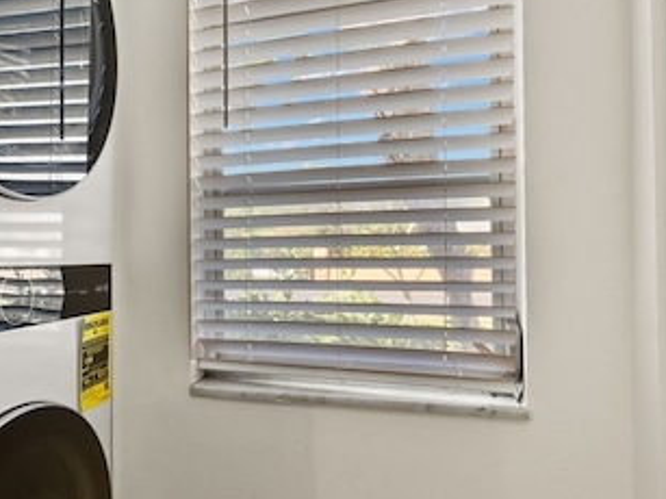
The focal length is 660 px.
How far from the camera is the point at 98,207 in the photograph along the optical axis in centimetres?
118

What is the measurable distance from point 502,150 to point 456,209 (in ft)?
0.42

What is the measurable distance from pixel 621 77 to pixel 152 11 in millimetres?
903

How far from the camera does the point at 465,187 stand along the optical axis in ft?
4.19

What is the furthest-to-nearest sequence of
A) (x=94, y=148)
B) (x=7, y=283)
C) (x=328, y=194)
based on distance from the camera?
(x=328, y=194)
(x=94, y=148)
(x=7, y=283)

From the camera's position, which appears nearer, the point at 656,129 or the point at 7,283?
the point at 7,283

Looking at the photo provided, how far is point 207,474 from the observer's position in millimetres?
1341

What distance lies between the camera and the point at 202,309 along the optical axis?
1348 millimetres

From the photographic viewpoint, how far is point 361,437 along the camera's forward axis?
1292mm

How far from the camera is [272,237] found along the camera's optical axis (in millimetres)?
1330

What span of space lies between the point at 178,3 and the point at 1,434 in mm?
956

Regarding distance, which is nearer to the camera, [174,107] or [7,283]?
[7,283]

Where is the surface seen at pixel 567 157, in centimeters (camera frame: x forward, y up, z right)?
(125, 16, 39)

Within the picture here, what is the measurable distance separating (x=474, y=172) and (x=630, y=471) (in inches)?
22.4

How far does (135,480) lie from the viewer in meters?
1.37

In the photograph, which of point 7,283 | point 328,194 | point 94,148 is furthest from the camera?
point 328,194

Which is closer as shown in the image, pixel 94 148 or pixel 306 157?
pixel 94 148

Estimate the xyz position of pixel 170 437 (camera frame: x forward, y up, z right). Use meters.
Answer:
(1.36, -0.40, -0.35)

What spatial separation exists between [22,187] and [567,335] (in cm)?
95

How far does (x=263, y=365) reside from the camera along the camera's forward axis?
1341mm

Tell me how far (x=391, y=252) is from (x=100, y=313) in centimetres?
56

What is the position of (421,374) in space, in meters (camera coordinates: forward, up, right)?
(1.29, -0.23, 0.16)

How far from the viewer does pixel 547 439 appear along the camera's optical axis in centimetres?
124
